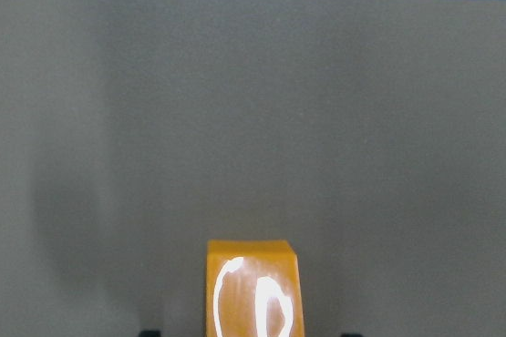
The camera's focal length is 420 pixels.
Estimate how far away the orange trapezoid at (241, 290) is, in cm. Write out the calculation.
Real size ≈ 3.1 cm
Opposite edges: (205, 290), (300, 290)
Size in the image = 300 − 205 = 95 px
Distance from the camera = focal length × real size / size in the image = 420 × 3.1 / 95 = 13.7 cm
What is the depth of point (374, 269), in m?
0.163
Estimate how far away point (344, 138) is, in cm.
16.4
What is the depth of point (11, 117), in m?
0.164
